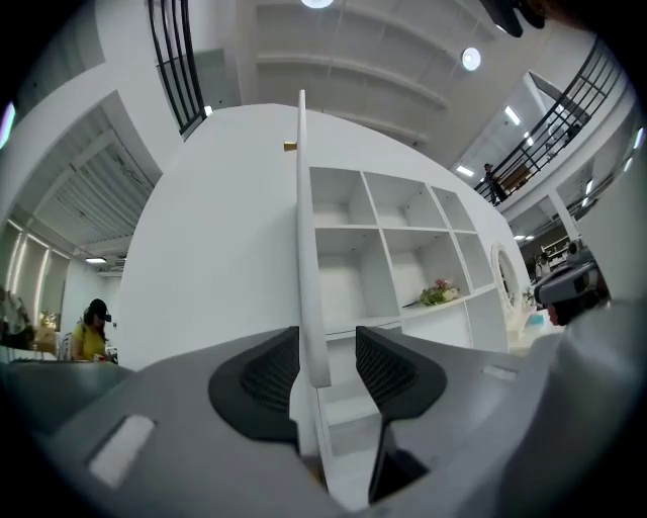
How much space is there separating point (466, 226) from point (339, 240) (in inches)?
31.46

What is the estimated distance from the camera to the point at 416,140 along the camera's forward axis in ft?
11.036

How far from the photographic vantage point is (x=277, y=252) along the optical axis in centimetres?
65.3

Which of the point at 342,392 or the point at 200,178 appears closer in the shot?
the point at 342,392

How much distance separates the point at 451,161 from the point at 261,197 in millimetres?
5431

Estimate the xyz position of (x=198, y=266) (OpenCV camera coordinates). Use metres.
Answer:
(-0.569, 0.041, 0.567)

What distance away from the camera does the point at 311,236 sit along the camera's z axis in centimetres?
12.8

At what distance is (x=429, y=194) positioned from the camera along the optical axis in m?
0.684

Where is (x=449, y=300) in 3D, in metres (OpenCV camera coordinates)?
(0.475, 0.168, 0.482)

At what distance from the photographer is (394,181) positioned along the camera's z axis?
27.15 inches

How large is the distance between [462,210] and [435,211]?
28.3 cm

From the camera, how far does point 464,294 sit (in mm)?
521

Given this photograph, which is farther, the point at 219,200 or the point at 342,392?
the point at 219,200

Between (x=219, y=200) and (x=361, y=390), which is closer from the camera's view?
(x=361, y=390)

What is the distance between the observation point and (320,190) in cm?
72.0

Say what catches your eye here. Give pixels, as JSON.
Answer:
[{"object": "door", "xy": [302, 223]}]

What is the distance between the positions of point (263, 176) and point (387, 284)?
869 mm

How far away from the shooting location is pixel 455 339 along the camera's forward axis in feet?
2.130
